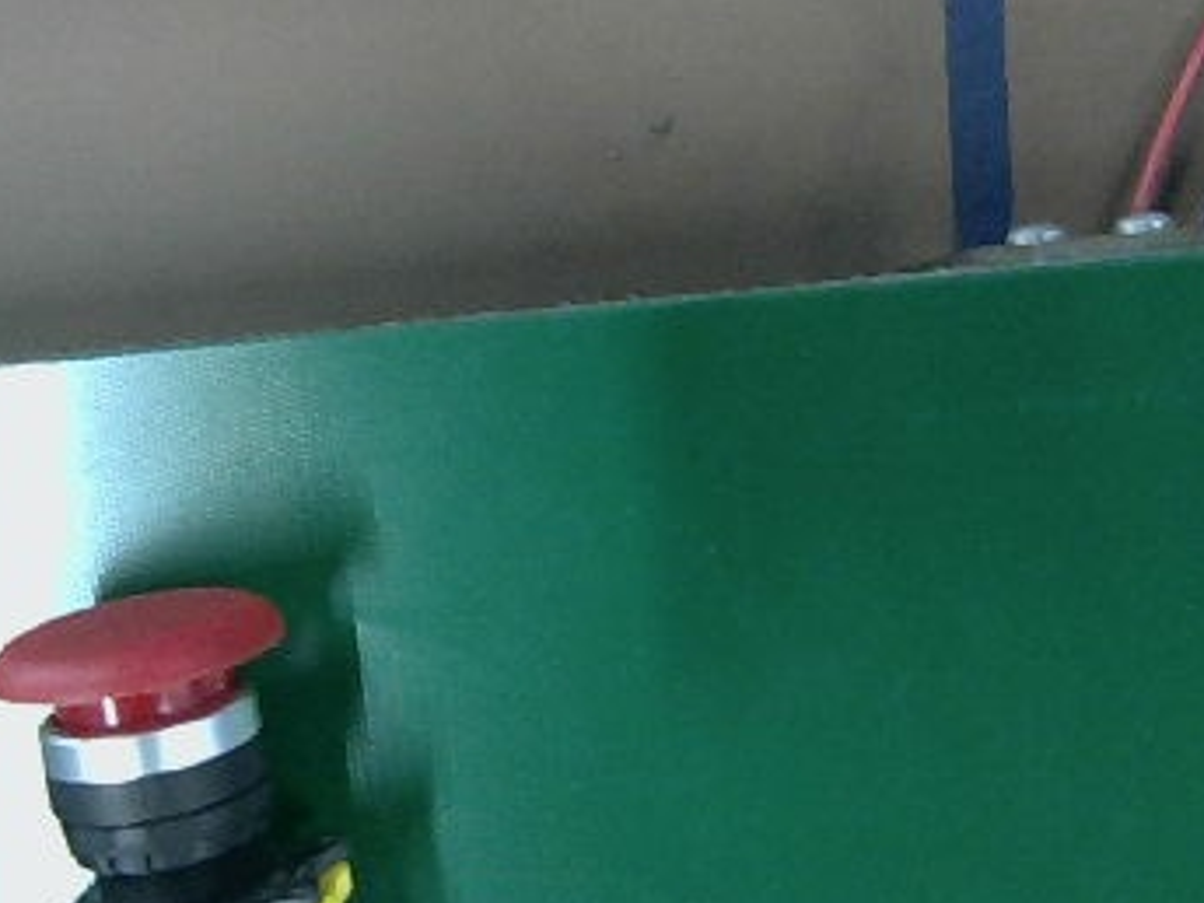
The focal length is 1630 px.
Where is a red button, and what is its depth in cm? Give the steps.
Pixel: (131, 663)
Endpoints: (127, 601), (150, 725)
Span in pixels = sqrt((150 - 127)^2 + (725 - 601)^2) = 126 px
Real span ≈ 1.7 cm
Depth = focal length * real span / span in pixels = 1630 * 1.7 / 126 = 22.0 cm
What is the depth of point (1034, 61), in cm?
28.4
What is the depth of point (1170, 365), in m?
0.219
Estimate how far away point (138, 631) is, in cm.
21.8
